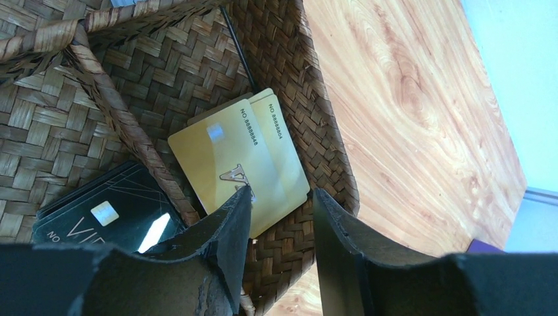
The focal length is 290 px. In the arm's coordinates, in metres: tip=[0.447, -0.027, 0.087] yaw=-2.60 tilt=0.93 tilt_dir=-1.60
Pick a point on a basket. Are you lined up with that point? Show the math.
Basket: pixel (296, 99)
Going straight down, the gripper lands at: (243, 179)
Error right in the picture: about 0.028 m
Error up in the picture: about 0.051 m
Picture right, in the arm's axes = (cos(yaw), sin(yaw)) = (cos(-2.60), sin(-2.60)) = (-0.857, -0.516)
Picture up, in the arm's axes = (-sin(yaw), cos(yaw)) = (0.516, -0.857)
Move = error right * picture right + error up * picture up = 0.028 * (-0.857, -0.516) + 0.051 * (0.516, -0.857) = (0.002, -0.058) m
Target = tip + move = (0.447, -0.027) + (0.002, -0.058) = (0.449, -0.085) m
Length of the move = sqrt(0.002^2 + (-0.058)^2) = 0.058 m
Lined up (within 0.02 m)? 0.058 >= 0.02, so no
